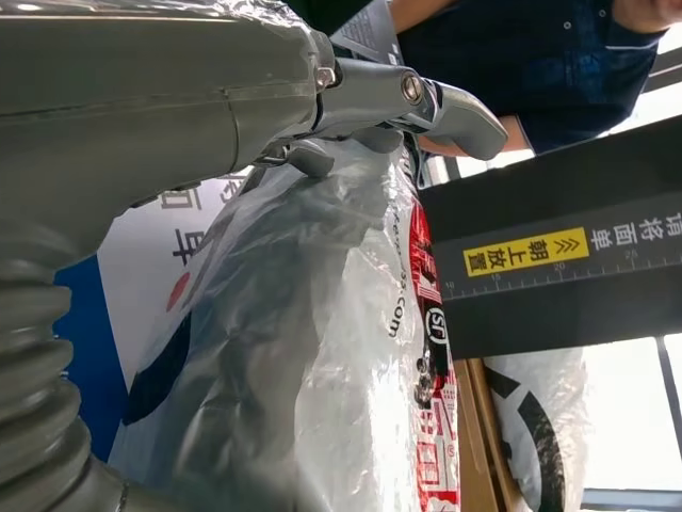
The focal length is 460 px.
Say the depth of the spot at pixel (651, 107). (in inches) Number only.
82.6
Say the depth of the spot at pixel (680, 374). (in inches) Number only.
79.7
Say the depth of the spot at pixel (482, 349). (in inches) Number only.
13.7
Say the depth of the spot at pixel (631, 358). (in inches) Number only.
84.5
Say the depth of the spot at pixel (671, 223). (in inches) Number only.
10.6
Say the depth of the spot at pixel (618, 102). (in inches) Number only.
30.1
